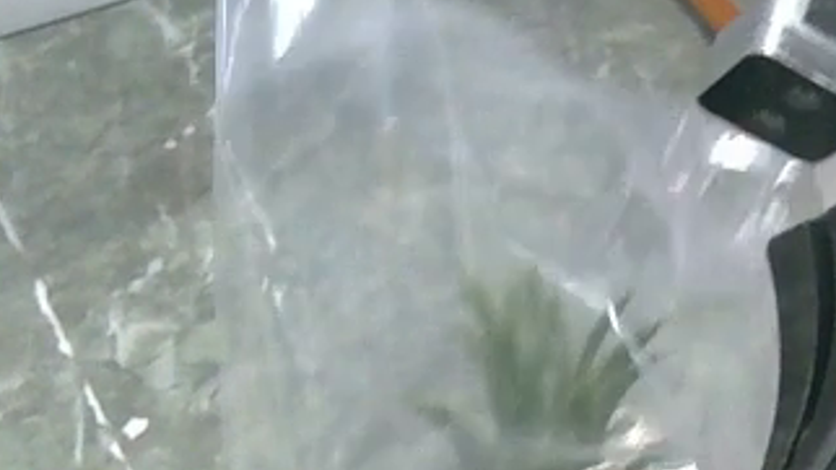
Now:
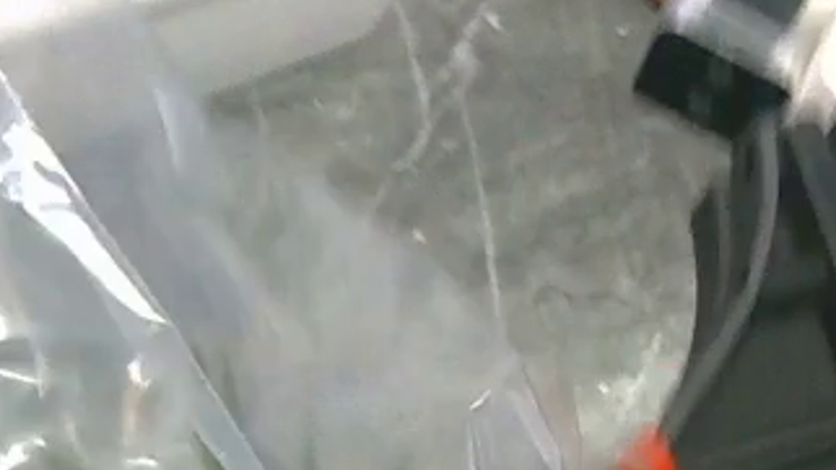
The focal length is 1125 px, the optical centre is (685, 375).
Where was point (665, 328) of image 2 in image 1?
[627, 232]
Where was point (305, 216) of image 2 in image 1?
[274, 104]
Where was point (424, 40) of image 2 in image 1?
out of view
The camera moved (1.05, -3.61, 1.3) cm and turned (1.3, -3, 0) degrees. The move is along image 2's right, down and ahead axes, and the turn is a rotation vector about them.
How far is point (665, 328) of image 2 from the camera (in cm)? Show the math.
In image 1: (627, 232)
Lens distortion: small
Without the rotation = (627, 232) rotated by (-1.3, 3, 0) degrees = (686, 258)
Parallax in y = 258 − 328 = -70 px
Pixels from centre = 258 − 375 = -117 px
Depth = (focal length × move down − pixels from centre × move ahead) ÷ parallax = (1125 × (-3.61) − (-117) × 1.3) ÷ (-70) = (-4061.25 − (-152.1)) ÷ (-70) = -3909.15 ÷ (-70) = 55.8 cm
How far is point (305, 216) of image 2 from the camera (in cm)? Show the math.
In image 1: (274, 104)
Lens distortion: small
Without the rotation = (274, 104) rotated by (-1.3, 3, 0) degrees = (341, 135)
Parallax in y = 135 − 216 = -81 px
Pixels from centre = 135 − 375 = -240 px
Depth = (focal length × move down − pixels from centre × move ahead) ÷ parallax = (1125 × (-3.61) − (-240) × 1.3) ÷ (-81) = (-4061.25 − (-312)) ÷ (-81) = -3749.25 ÷ (-81) = 46.3 cm
